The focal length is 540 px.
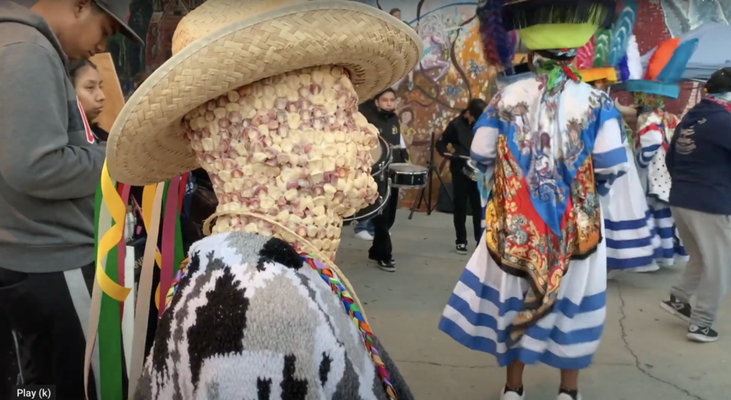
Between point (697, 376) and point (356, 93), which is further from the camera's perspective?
point (697, 376)

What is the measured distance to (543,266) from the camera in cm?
246

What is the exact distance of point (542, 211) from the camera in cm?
248

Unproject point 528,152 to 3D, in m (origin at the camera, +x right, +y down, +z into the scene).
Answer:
(0.75, -0.22, 2.52)

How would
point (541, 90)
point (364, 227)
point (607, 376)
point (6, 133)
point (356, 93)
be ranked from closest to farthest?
point (356, 93), point (6, 133), point (541, 90), point (607, 376), point (364, 227)

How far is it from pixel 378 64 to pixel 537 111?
5.45 feet

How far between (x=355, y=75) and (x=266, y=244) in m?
0.40

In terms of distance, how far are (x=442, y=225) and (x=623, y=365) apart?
3943 mm

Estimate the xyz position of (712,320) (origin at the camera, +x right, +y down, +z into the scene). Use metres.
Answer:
(2.29, 0.79, 3.59)

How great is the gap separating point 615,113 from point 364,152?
73.4 inches

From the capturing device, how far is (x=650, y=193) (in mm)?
4738

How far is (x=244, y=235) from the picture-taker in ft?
3.00

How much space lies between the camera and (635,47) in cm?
462

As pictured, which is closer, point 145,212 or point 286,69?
point 286,69

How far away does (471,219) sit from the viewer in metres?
7.60

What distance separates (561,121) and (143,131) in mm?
1987

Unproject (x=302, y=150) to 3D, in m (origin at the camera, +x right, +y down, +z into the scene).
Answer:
(-0.11, -0.08, 0.92)

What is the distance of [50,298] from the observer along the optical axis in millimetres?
1548

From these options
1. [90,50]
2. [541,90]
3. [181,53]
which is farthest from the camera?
[541,90]

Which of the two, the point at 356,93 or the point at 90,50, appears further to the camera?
the point at 90,50

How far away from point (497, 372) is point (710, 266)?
1.58 meters

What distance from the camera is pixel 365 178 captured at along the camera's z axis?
1005 mm

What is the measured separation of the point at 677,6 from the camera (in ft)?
24.9
